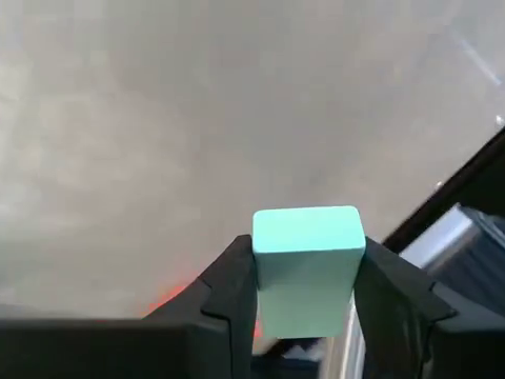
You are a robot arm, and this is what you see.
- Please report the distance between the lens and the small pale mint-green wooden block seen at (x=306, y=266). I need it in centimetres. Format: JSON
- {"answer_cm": 9.5}
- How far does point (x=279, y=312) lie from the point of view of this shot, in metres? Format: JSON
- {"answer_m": 0.114}
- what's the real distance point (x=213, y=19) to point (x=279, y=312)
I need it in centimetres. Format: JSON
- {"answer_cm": 9.9}
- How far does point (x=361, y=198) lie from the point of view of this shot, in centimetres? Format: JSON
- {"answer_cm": 18.2}
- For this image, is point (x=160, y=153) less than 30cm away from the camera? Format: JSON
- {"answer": true}
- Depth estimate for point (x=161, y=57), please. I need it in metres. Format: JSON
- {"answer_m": 0.114}
